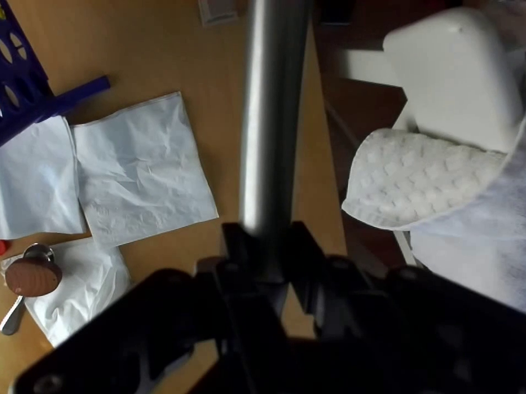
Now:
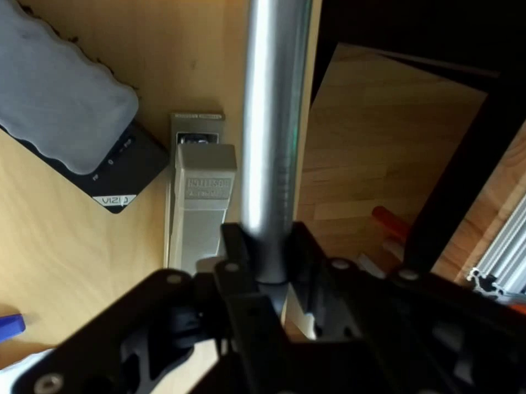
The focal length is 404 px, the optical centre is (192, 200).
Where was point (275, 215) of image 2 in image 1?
moved
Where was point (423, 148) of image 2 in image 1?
out of view
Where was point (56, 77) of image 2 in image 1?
out of view
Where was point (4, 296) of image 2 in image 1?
[94, 59]
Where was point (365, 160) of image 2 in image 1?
hidden
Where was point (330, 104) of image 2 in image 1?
out of view
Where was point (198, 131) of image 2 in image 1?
out of view
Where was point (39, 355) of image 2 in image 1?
[127, 108]
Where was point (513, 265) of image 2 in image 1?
out of view
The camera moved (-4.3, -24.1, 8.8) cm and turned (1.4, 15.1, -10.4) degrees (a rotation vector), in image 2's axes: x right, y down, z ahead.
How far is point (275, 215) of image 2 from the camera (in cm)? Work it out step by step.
Match in image 1: it moved, so can't triangulate
Estimated depth ≈ 14.9 cm
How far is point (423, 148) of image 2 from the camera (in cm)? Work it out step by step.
Match in image 1: out of view, so can't triangulate
Estimated depth ≈ 119.0 cm
